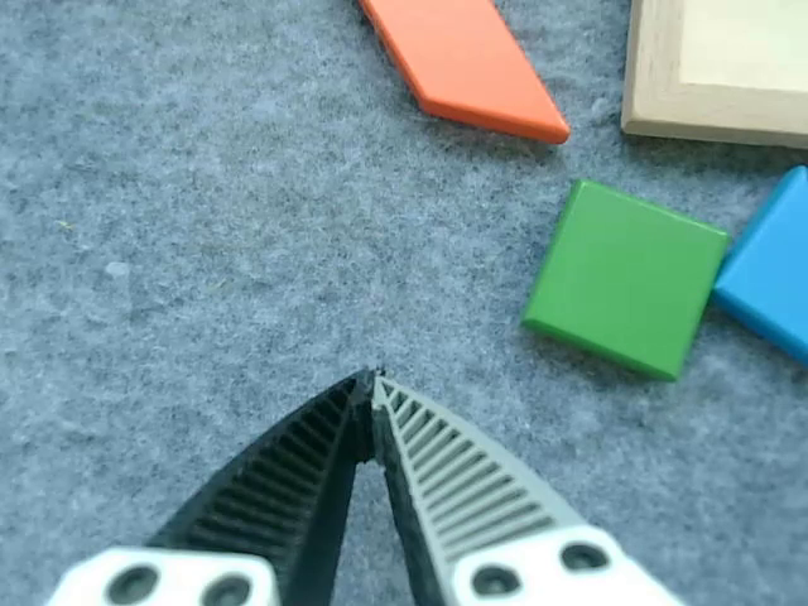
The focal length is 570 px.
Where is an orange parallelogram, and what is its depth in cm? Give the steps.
Pixel: (461, 61)
Endpoints: (416, 99), (514, 39)
Span in pixels = sqrt((514 - 416)^2 + (99 - 39)^2) = 115 px
Real span: about 2.6 cm
Distance = focal length * real span / span in pixels = 570 * 2.6 / 115 = 12.9 cm
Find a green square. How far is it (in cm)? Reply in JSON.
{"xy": [625, 294], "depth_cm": 12.4}
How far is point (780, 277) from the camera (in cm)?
12.2
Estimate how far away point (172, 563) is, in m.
0.072
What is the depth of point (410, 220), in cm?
13.9
